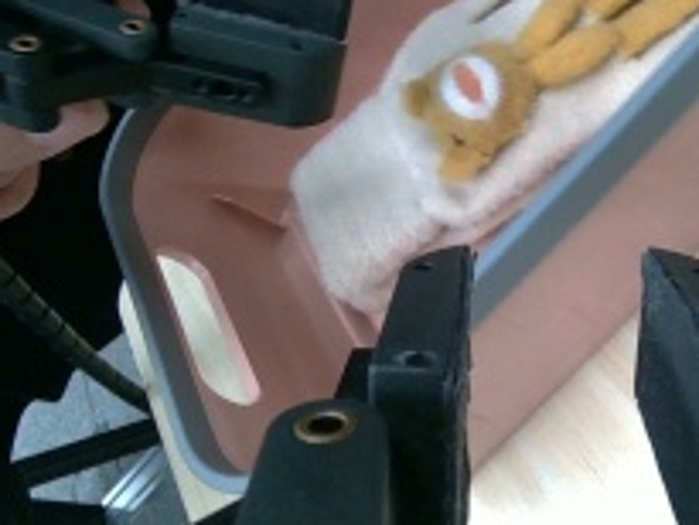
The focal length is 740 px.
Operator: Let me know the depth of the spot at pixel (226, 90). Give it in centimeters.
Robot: 18.9 centimeters
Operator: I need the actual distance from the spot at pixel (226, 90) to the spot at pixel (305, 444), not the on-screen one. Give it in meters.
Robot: 0.137 meters
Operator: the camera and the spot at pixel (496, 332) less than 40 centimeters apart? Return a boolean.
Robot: true
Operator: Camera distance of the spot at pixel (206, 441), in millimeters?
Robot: 224 millimeters
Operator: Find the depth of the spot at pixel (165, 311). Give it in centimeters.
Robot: 27.3 centimeters
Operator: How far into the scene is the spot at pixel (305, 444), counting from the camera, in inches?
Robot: 2.7 inches
